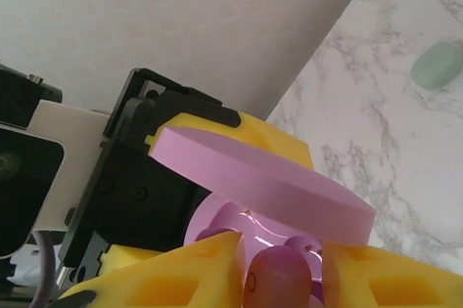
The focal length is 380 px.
Q1. Describe the move, relative to the hand, that would put the fingertips at the pink earbud at column 276, row 291.
A1. The end effector reaches the pink earbud at column 276, row 291 with its fingertips after moving 0.003 m left, 0.002 m down and 0.011 m back.

